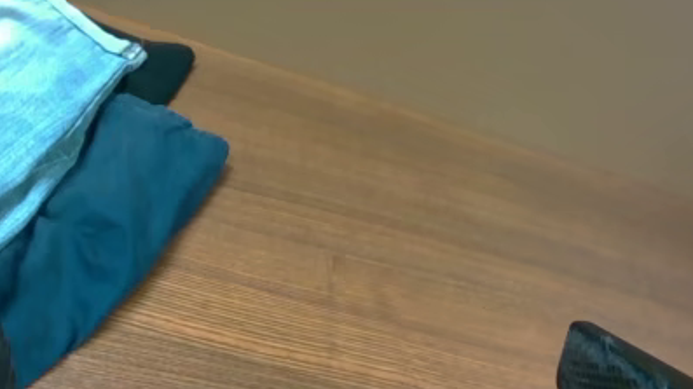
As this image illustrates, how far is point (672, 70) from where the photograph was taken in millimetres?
633

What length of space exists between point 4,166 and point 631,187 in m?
0.67

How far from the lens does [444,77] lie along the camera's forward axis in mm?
626

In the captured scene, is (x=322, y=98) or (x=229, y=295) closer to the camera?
(x=229, y=295)

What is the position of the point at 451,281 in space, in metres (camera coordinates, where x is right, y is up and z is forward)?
(0.074, -0.062, 0.424)

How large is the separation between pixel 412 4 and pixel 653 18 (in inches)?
9.70

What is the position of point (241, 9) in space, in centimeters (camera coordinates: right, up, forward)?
(-10.8, 19.1, 56.6)

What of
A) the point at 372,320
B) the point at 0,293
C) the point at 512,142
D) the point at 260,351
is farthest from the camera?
the point at 512,142

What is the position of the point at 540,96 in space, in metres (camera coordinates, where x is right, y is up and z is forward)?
(0.213, 0.110, 0.645)

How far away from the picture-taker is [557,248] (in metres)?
0.52

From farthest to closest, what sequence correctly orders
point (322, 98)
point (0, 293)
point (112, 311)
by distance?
point (322, 98) → point (112, 311) → point (0, 293)

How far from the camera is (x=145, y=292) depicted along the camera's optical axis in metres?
0.31

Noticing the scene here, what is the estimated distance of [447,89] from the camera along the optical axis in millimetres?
635

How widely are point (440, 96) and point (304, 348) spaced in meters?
0.39

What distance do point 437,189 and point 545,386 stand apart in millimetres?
198

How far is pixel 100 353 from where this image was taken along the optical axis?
269mm

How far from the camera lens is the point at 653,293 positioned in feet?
1.72

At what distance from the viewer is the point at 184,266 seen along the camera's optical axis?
333 millimetres

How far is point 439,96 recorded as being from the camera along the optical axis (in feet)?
2.10

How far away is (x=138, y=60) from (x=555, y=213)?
0.42 m

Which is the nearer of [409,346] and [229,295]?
[229,295]

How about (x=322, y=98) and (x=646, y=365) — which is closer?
(x=646, y=365)

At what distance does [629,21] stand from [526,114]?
0.450 feet
